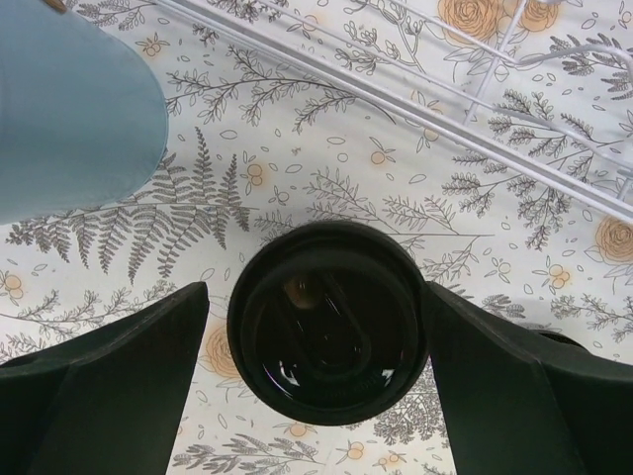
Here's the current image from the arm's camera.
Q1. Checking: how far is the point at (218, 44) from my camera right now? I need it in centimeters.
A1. ~23.1 cm

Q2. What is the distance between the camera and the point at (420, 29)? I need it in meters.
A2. ~0.234 m

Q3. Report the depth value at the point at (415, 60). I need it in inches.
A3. ~9.3 in

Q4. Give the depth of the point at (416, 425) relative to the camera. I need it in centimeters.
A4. ~28.9 cm

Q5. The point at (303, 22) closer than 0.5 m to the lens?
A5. Yep

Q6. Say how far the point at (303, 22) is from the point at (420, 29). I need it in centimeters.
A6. ~7.3 cm

